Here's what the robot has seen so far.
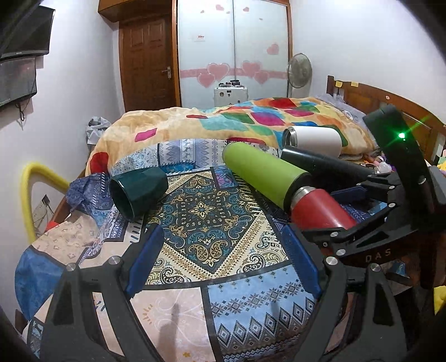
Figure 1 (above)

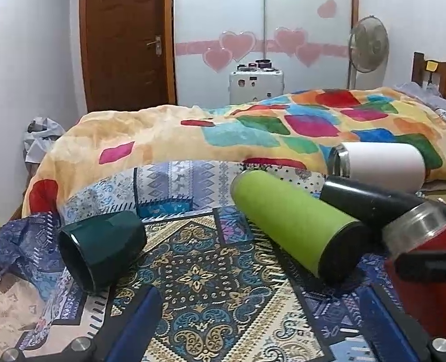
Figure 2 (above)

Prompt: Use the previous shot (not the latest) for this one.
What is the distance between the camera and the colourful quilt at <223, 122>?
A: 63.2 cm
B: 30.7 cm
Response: A: 63.2 cm

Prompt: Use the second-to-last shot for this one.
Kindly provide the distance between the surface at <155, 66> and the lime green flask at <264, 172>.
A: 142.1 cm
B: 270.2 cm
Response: B: 270.2 cm

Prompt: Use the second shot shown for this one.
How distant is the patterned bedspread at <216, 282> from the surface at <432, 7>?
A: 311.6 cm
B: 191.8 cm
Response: B: 191.8 cm

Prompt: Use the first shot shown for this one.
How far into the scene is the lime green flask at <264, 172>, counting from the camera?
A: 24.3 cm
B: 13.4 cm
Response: A: 24.3 cm

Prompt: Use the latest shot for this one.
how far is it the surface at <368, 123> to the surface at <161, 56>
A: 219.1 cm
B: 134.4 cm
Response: A: 219.1 cm

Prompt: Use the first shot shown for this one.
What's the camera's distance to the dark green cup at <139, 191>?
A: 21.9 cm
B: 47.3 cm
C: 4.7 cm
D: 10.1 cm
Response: A: 21.9 cm

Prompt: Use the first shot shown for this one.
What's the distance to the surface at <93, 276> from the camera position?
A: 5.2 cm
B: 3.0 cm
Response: A: 5.2 cm

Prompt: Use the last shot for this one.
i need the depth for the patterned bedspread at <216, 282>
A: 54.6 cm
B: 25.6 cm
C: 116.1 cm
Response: B: 25.6 cm

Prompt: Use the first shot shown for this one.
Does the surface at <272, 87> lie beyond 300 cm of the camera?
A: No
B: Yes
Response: A: No

